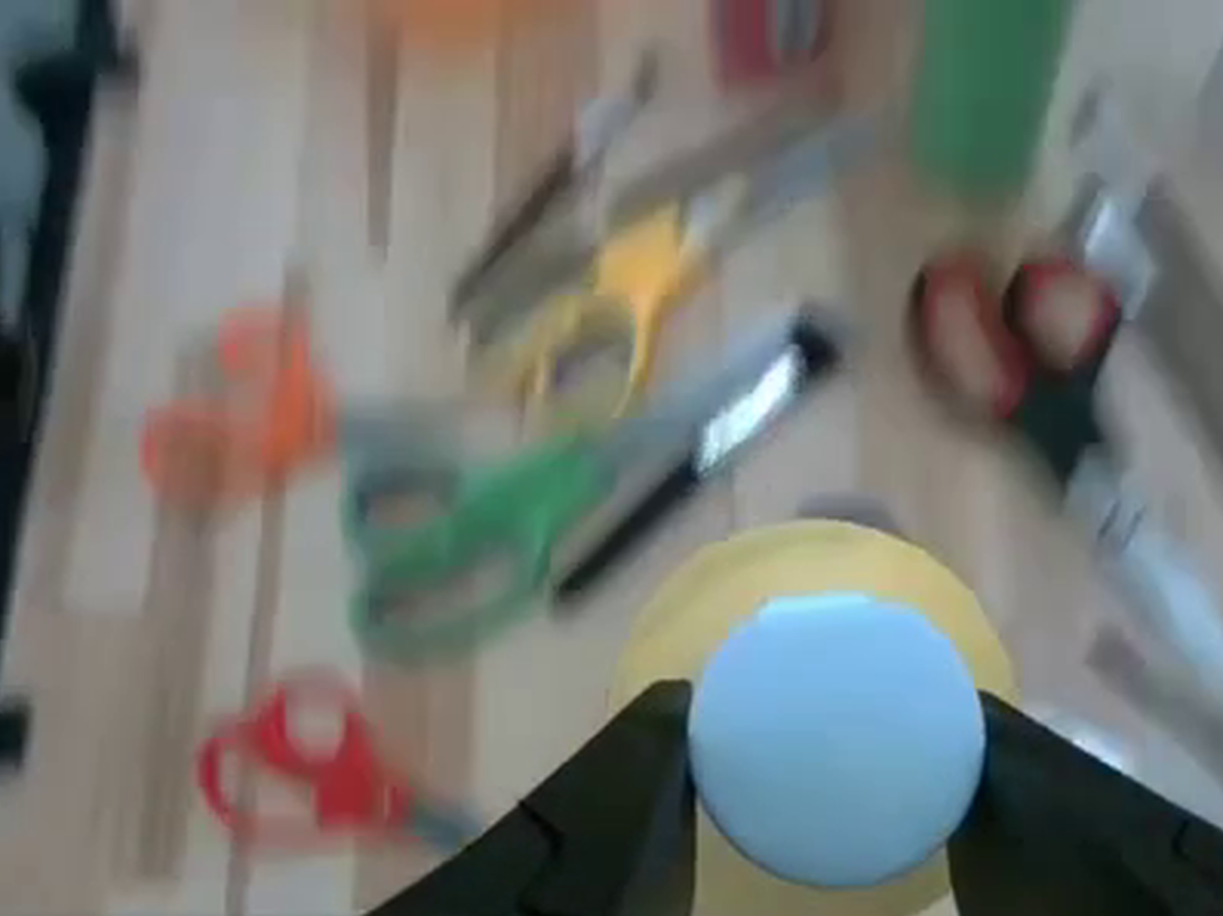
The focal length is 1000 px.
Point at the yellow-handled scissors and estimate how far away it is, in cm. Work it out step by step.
Location: (594, 321)
Edges: (526, 410), (835, 123)
Apparent size = √((835 − 526)² + (410 − 123)²) = 422 px
Real size ≈ 16.8 cm
Distance from the camera = focal length × real size / apparent size = 1000 × 16.8 / 422 = 39.8 cm
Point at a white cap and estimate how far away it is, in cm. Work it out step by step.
Location: (834, 720)
Edges: (689, 740), (984, 740)
Apparent size = 984 − 689 = 295 px
Real size ≈ 2.6 cm
Distance from the camera = focal length × real size / apparent size = 1000 × 2.6 / 295 = 8.8 cm
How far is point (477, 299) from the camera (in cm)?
39.1
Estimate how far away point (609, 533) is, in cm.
35.0
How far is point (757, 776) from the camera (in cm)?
9.0
